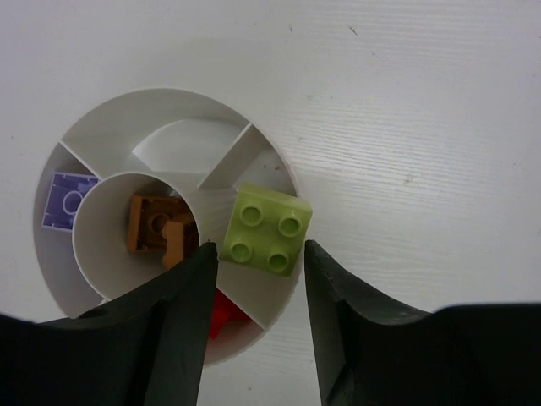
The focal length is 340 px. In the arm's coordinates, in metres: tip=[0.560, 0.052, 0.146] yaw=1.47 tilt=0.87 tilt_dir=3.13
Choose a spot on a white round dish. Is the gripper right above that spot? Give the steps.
White round dish: pixel (169, 106)
Where the gripper would land: (260, 248)
Gap right in the picture ≈ -0.057 m
Gap up in the picture ≈ 0.077 m
Picture right, in the arm's axes = (cos(yaw), sin(yaw)) = (cos(1.47), sin(1.47)) = (0.101, 0.995)
Picture up, in the arm's axes = (-sin(yaw), cos(yaw)) = (-0.995, 0.101)
Move = gap right · picture right + gap up · picture up = -0.057 · (0.101, 0.995) + 0.077 · (-0.995, 0.101) = (-0.082, -0.049) m
Goal = tip + move = (0.560, 0.052) + (-0.082, -0.049) = (0.478, 0.003) m
Length of the move = √((-0.082)² + (-0.049)²) = 0.096 m
Lined up (within 0.02 m)? 0.096 ≥ 0.02, so no
